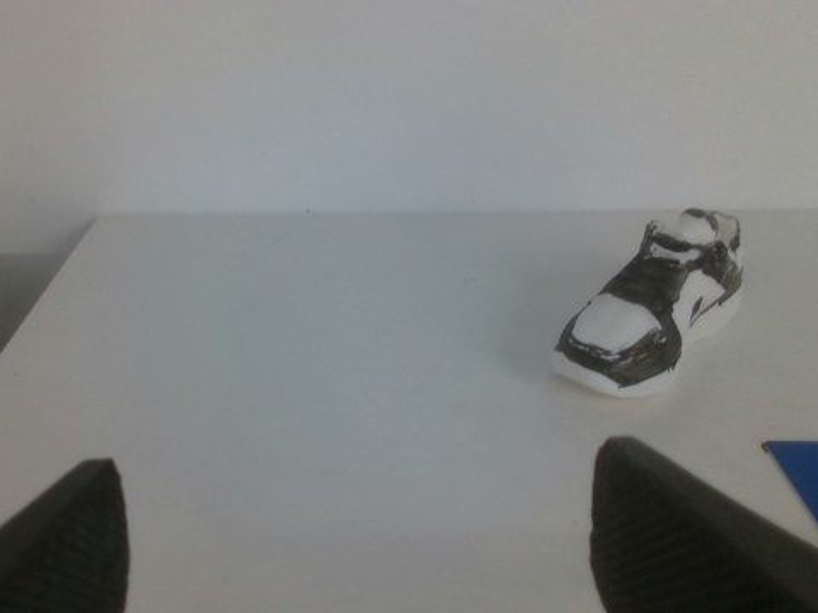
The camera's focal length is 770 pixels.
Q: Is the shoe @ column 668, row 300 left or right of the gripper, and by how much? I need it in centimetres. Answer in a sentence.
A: The horizontal offset in the image from the tool tip to the shoe @ column 668, row 300 is 16.8 cm right.
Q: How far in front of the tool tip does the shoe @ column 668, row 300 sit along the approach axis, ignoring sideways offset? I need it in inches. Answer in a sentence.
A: The shoe @ column 668, row 300 lies ahead of the gripper tips, along the gripper axis, by 11.0 in.
